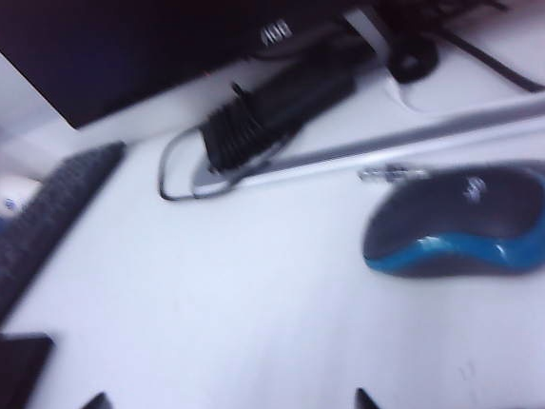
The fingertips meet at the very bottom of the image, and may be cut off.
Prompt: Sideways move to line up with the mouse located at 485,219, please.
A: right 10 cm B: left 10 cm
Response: A

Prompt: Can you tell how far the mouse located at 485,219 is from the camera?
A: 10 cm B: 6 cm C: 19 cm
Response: C

